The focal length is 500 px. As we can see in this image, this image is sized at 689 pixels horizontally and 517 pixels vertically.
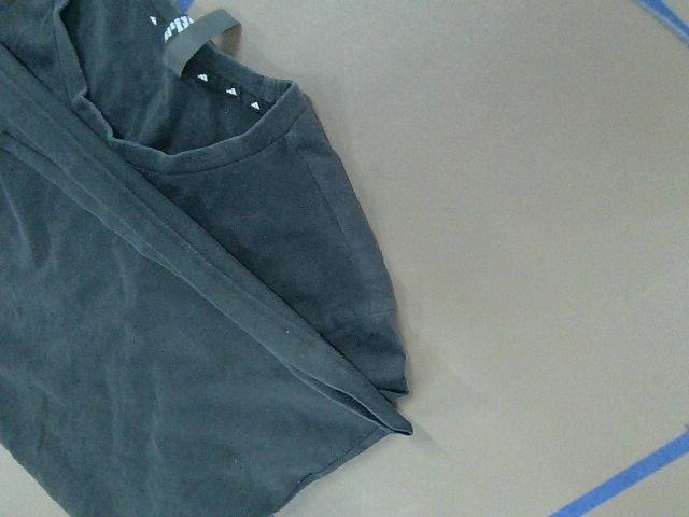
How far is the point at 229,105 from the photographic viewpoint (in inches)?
12.52

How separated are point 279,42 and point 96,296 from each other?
0.232m

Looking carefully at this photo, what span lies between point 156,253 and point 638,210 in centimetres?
30.4

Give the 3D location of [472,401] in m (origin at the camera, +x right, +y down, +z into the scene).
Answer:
(0.077, 0.089, 0.305)

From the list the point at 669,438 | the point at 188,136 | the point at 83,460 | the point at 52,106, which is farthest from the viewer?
the point at 83,460

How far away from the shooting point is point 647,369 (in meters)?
0.275

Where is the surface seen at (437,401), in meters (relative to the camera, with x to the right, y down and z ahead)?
(0.057, 0.090, 0.312)

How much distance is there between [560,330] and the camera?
0.285 metres

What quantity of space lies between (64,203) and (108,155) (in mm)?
57

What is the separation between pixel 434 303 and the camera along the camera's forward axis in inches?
11.91

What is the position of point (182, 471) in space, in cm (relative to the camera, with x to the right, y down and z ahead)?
(-12.4, 16.2, 37.6)

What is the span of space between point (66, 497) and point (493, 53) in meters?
0.469

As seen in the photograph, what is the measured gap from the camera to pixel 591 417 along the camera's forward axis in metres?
0.287

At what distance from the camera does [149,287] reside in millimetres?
361

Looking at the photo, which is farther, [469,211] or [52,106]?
[52,106]

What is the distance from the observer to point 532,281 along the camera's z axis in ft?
0.935

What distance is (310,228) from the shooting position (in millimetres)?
313

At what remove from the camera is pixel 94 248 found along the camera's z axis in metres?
0.371

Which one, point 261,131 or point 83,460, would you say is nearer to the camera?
point 261,131

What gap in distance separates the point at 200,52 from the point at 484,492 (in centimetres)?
33.0

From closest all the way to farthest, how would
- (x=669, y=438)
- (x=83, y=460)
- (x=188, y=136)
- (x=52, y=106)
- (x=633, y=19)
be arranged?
1. (x=633, y=19)
2. (x=669, y=438)
3. (x=188, y=136)
4. (x=52, y=106)
5. (x=83, y=460)

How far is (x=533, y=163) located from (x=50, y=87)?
33.4 cm

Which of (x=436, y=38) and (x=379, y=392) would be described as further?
(x=379, y=392)
